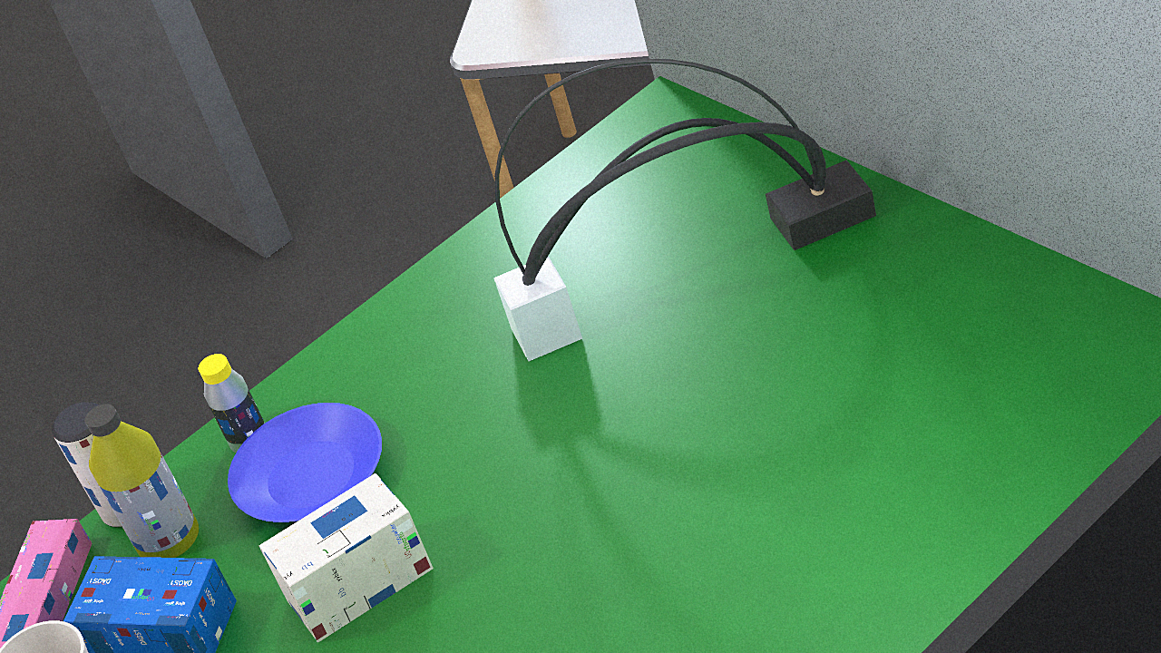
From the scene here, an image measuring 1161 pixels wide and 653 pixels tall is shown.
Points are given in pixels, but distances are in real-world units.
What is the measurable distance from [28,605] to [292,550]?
285 millimetres

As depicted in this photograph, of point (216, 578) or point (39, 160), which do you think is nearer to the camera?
point (216, 578)

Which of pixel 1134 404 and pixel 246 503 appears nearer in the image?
pixel 1134 404

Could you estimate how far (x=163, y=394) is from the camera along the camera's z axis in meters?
3.64

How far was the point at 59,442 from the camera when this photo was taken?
1971 millimetres

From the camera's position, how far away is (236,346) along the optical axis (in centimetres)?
368.8

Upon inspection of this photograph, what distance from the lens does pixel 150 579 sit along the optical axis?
1897mm

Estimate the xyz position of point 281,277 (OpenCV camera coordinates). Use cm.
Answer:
(-55.6, -9.2, 380.5)

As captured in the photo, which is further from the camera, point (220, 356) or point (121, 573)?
point (220, 356)

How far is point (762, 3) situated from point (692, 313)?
13.43 inches

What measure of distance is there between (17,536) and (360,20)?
1.46m

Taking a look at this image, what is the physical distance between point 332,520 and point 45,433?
190.3 cm

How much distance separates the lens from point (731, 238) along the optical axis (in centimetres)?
215.9

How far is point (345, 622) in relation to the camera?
74.20 inches

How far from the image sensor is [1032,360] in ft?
6.33

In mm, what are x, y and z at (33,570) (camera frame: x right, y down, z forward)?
(-529, 236, 1977)

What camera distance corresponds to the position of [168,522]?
77.79 inches

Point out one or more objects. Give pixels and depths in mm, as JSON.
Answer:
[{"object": "box", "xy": [151, 605], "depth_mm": 1873}]
